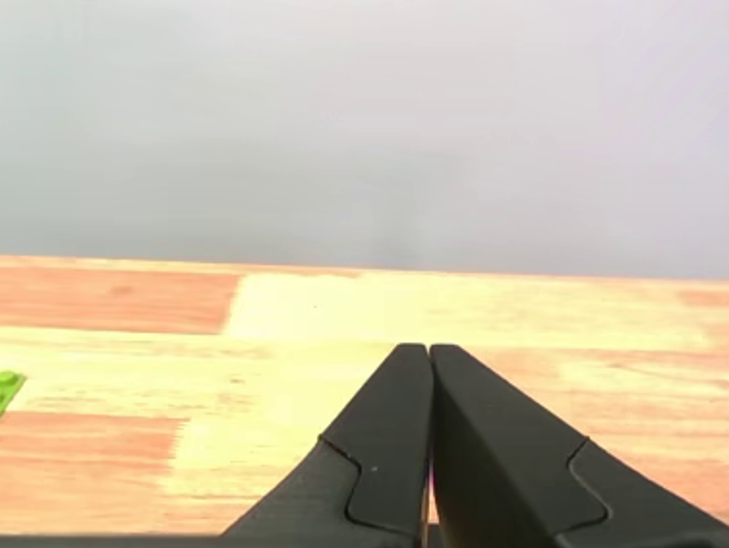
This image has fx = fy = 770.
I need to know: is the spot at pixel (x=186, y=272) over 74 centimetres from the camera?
no
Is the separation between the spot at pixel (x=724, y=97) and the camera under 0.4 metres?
no
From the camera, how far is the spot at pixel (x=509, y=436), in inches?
Looks like 3.0 inches.
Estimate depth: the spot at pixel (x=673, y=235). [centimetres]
Somewhere near 104.7 centimetres.
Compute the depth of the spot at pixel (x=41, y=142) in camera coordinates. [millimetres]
Around 1029 millimetres.
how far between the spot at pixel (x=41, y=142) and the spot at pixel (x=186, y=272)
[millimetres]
~622 millimetres
